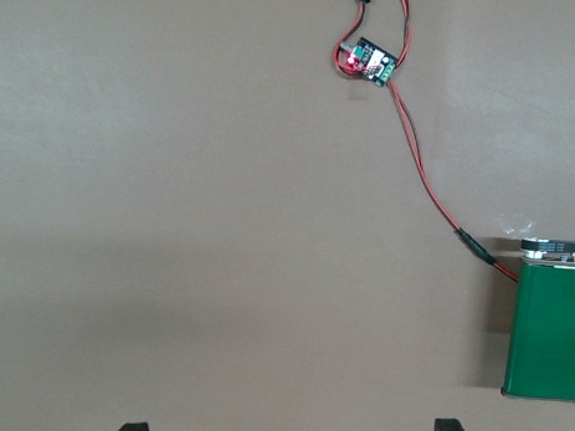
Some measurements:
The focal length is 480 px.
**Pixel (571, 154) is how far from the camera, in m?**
0.542 metres

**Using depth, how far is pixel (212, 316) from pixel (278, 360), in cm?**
9.8 centimetres

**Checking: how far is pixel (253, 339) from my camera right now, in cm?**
58.5 centimetres

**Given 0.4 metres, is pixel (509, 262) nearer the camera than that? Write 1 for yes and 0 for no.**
0

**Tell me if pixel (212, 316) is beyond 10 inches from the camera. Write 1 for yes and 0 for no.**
1

